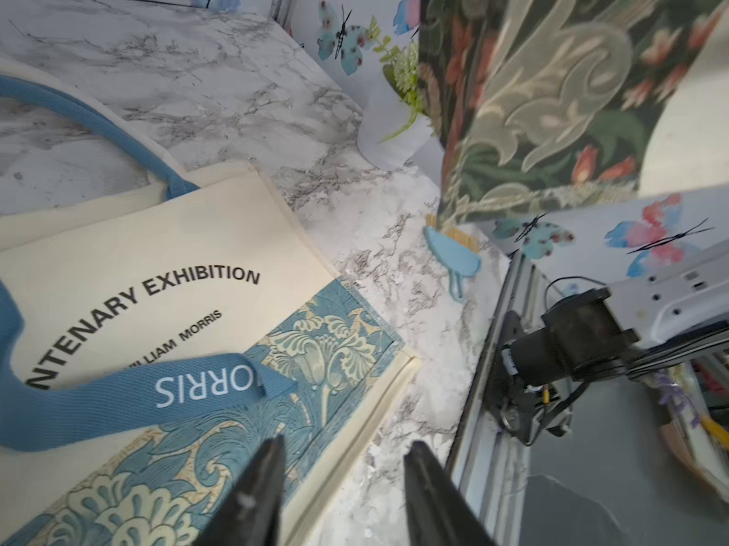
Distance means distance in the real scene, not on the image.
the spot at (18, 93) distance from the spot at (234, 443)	31.0 centimeters
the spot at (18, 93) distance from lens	22.6 centimeters
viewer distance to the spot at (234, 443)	20.8 centimeters
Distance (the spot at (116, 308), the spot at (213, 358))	7.9 centimeters
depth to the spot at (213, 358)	22.0 centimeters
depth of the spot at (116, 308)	21.1 centimeters
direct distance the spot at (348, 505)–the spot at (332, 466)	3.6 centimeters
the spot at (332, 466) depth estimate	24.3 centimeters
